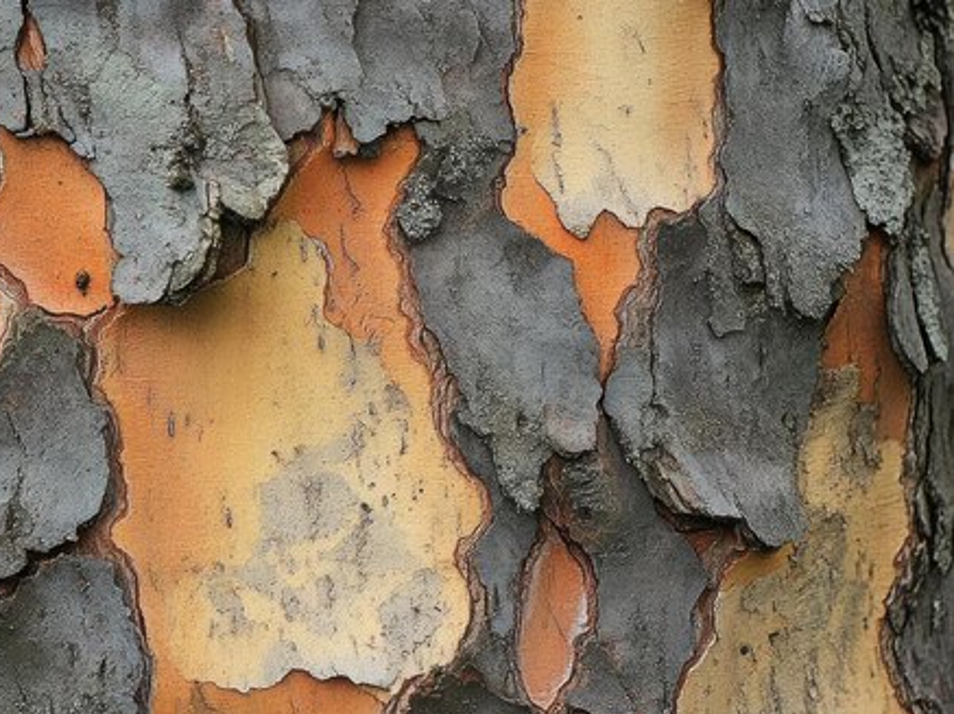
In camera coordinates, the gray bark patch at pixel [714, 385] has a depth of 57.2cm.
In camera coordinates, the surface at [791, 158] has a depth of 58.7cm.
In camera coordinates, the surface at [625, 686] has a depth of 56.0cm.
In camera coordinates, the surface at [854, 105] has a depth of 59.7cm.
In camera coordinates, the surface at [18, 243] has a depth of 56.4cm.
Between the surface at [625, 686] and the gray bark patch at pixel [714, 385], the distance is 6.8cm.
